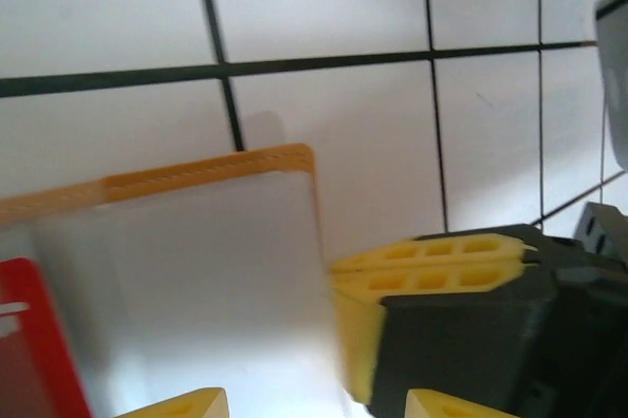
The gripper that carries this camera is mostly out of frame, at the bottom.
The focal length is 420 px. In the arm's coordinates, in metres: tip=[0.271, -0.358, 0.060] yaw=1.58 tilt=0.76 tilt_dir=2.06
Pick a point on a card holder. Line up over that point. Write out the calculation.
Card holder: pixel (182, 271)
Spot straight below the gripper: (235, 360)
Offset right in the picture ≈ -0.014 m
Offset up in the picture ≈ 0.027 m
Picture right, in the arm's axes = (cos(yaw), sin(yaw)) = (cos(1.58), sin(1.58)) = (-0.009, 1.000)
Picture up, in the arm's axes = (-sin(yaw), cos(yaw)) = (-1.000, -0.009)
Move = offset right × picture right + offset up × picture up = -0.014 × (-0.009, 1.000) + 0.027 × (-1.000, -0.009) = (-0.027, -0.014) m
Goal = tip + move = (0.271, -0.358) + (-0.027, -0.014) = (0.244, -0.372) m
Length of the move = √((-0.027)² + (-0.014)²) = 0.030 m
Lined up to begin with (within 0.02 m)? 0.030 ≥ 0.02, so no
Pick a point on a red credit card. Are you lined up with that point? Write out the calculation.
Red credit card: pixel (30, 400)
Spot straight below the gripper: (235, 360)
Offset right in the picture ≈ -0.050 m
Offset up in the picture ≈ 0.003 m
Picture right, in the arm's axes = (cos(yaw), sin(yaw)) = (cos(1.58), sin(1.58)) = (-0.009, 1.000)
Picture up, in the arm's axes = (-sin(yaw), cos(yaw)) = (-1.000, -0.009)
Move = offset right × picture right + offset up × picture up = -0.050 × (-0.009, 1.000) + 0.003 × (-1.000, -0.009) = (-0.003, -0.050) m
Goal = tip + move = (0.271, -0.358) + (-0.003, -0.050) = (0.268, -0.408) m
Length of the move = √((-0.003)² + (-0.050)²) = 0.050 m
Lined up (within 0.02 m)? 0.050 ≥ 0.02, so no
